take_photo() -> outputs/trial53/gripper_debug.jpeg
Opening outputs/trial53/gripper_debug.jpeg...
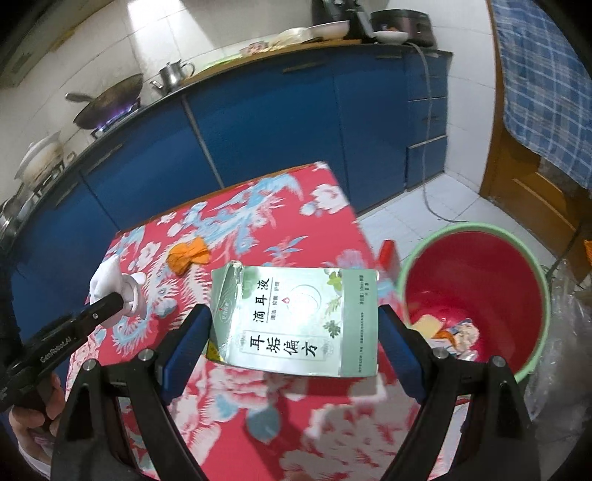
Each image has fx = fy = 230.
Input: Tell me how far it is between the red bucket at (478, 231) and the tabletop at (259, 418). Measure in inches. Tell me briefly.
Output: Around 14.6 inches, point to point.
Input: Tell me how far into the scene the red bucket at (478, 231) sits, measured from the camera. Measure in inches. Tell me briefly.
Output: 10.3 inches.
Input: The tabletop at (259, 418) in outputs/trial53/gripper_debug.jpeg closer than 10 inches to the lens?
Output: yes
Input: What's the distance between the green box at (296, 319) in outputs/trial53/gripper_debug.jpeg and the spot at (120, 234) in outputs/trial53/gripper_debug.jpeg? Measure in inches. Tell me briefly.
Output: Somewhere around 23.0 inches.
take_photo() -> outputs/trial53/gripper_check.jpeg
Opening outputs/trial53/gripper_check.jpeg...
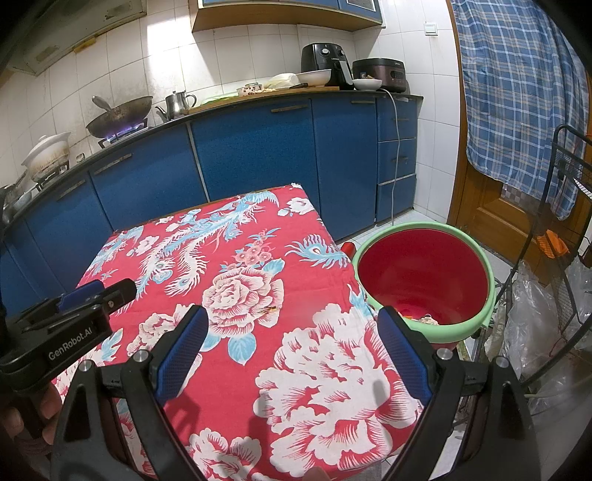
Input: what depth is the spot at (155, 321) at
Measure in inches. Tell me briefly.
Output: Roughly 9.7 inches from the viewpoint.
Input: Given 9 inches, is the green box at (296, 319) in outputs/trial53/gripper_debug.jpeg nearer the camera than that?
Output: yes
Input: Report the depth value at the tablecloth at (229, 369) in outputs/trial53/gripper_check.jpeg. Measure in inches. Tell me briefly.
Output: That's 7.6 inches.
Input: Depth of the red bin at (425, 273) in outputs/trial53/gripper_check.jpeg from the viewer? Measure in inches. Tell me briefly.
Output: Estimated at 16.8 inches.
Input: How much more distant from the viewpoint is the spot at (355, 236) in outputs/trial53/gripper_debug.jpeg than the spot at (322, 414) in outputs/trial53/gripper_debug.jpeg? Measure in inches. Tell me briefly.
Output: 4.9 inches, approximately.
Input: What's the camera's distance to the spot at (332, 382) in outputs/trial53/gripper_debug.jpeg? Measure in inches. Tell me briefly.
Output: I'd say 6.7 inches.
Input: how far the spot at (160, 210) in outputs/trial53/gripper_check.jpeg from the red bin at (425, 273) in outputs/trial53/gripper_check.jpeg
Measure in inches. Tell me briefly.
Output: approx 31.9 inches
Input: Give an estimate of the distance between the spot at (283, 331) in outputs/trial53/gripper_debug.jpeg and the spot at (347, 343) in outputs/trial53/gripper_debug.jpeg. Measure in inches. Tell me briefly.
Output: roughly 1.2 inches
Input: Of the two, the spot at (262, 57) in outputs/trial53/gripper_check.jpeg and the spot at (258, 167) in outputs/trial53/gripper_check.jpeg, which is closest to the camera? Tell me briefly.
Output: The closer one is the spot at (258, 167) in outputs/trial53/gripper_check.jpeg.
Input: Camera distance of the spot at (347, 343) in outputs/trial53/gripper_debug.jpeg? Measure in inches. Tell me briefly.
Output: The camera is 3.8 inches from the spot at (347, 343) in outputs/trial53/gripper_debug.jpeg.
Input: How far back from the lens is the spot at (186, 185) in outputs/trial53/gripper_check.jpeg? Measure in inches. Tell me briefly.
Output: Estimated at 27.4 inches.
